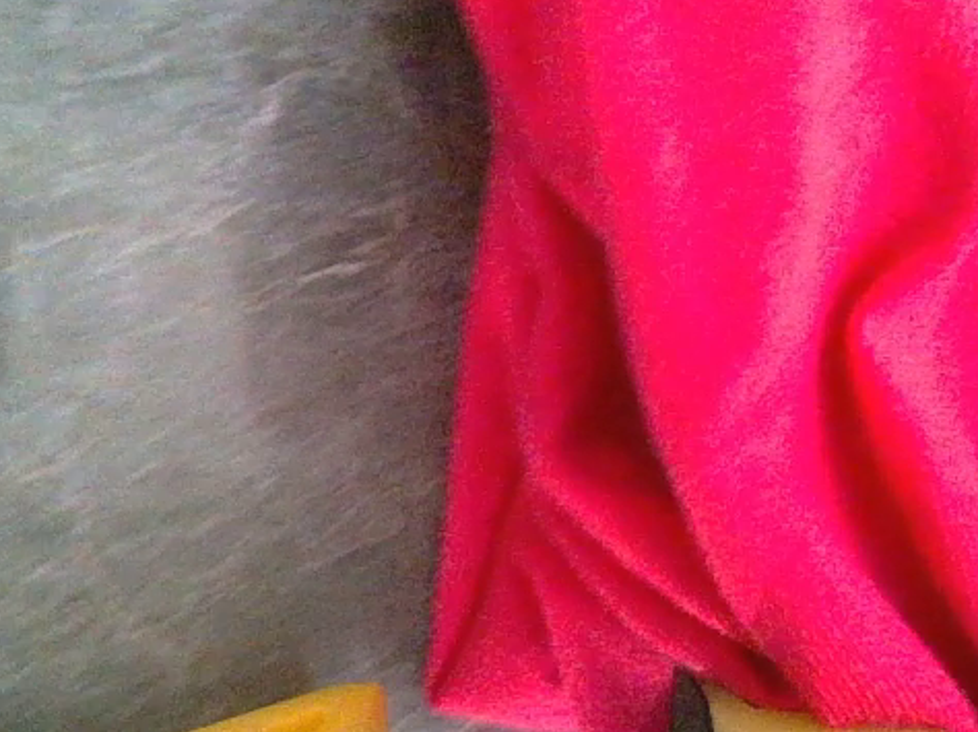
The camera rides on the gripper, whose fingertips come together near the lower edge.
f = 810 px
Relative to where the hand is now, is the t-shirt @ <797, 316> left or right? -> right
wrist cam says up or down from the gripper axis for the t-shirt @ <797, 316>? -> It has to go up to point at the t-shirt @ <797, 316>.
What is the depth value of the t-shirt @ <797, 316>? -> Approximately 0.078 m.
